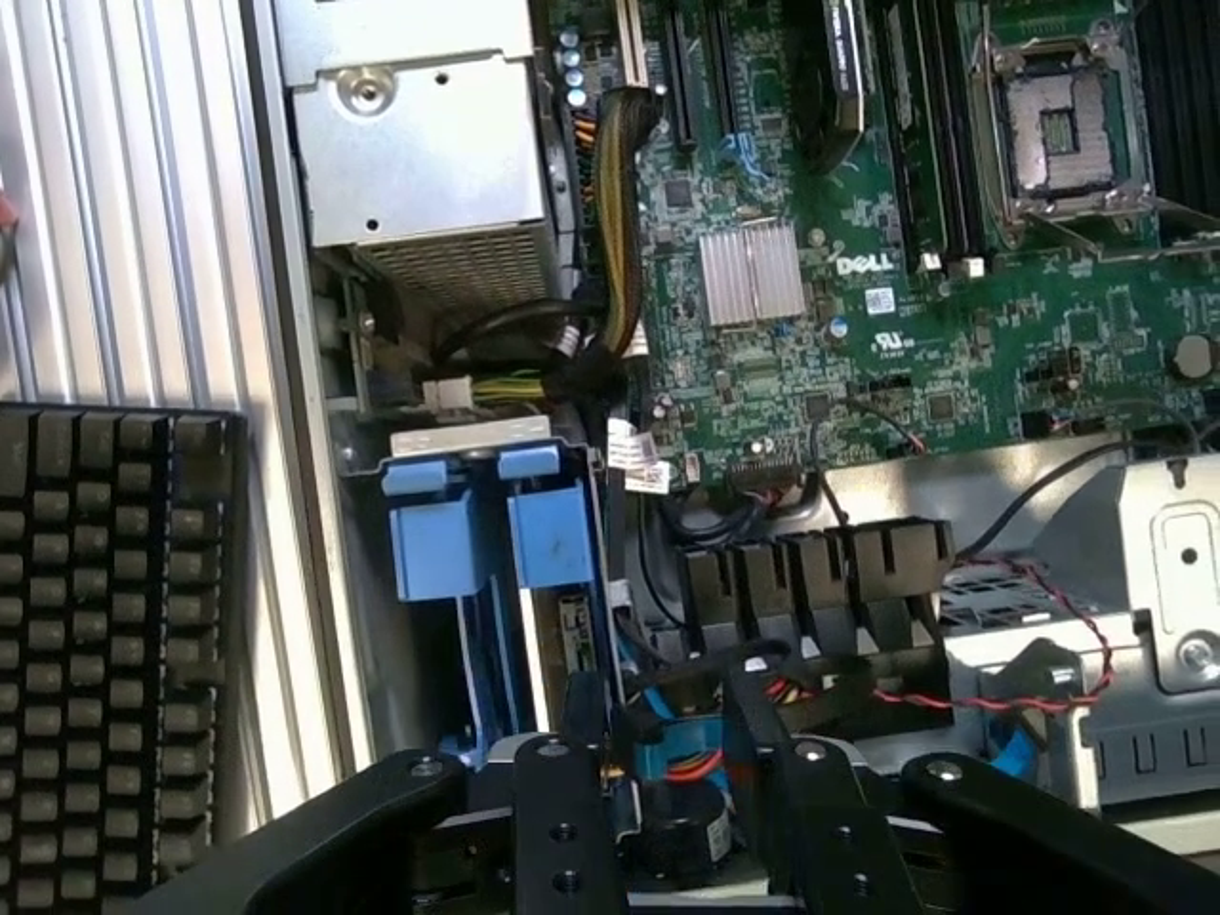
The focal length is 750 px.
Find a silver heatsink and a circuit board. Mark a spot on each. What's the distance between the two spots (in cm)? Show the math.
Silver heatsink: pixel (752, 265), depth: about 34.1 cm
Circuit board: pixel (946, 351), depth: about 35.3 cm
Gap across the image: about 10.2 cm
Depth gap = 35.3 - 34.1 = 1.2 cm
Total distance = sqrt(gap across the image^2 + depth gap^2) = sqrt(10.2^2 + 1.2^2) = 10.3 cm
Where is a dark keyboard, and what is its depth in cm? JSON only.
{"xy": [121, 500], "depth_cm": 33.4}
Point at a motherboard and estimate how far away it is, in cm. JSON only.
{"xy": [908, 214], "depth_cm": 34.6}
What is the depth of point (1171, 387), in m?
0.357
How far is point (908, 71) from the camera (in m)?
0.335
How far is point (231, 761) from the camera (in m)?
0.357
